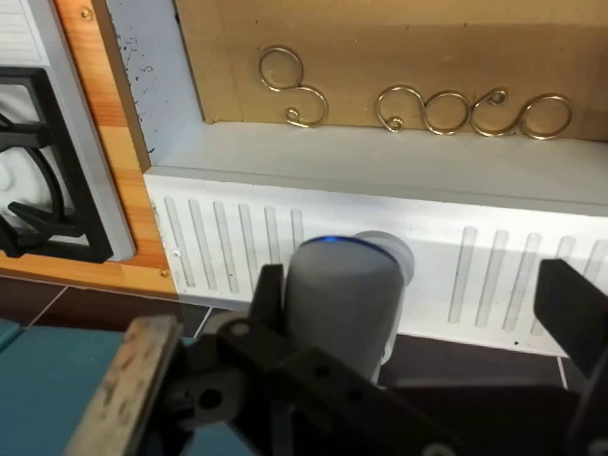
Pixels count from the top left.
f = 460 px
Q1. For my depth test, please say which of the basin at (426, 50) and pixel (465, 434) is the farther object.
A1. The basin at (426, 50).

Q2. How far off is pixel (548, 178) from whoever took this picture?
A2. 24.2 cm.

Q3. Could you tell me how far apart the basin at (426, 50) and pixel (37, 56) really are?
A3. 23.3 cm.

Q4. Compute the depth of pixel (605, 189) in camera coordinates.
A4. 23.0 cm.

